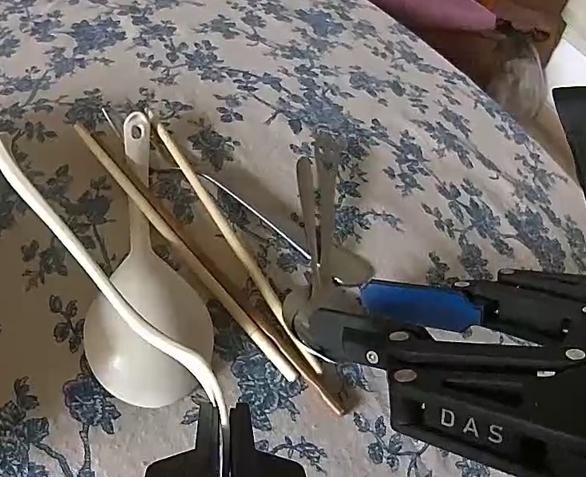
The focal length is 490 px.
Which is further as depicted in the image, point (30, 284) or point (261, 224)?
point (261, 224)

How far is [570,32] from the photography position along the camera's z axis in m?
1.48

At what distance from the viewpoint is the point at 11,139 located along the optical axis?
0.864ft

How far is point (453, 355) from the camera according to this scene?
145 mm

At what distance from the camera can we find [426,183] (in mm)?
333

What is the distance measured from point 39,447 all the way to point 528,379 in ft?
0.57

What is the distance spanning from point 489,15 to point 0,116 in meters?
1.15

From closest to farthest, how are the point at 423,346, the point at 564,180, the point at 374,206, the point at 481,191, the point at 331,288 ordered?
the point at 423,346
the point at 331,288
the point at 374,206
the point at 481,191
the point at 564,180

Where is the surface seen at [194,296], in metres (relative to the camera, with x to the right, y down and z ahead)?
(-0.041, 0.024, 0.203)

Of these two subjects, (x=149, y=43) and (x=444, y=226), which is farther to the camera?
(x=149, y=43)

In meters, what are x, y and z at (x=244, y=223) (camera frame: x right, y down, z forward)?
(-0.026, -0.008, 0.263)

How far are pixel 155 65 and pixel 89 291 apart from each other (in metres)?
0.21

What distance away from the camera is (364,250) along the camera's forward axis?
27.2 cm

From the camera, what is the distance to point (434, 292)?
20.8 centimetres

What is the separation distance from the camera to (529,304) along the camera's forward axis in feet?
0.60

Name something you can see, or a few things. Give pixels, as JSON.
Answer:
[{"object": "cream spoon", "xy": [80, 239]}]

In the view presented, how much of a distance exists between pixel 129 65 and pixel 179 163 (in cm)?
13.1

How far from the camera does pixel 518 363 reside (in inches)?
5.35
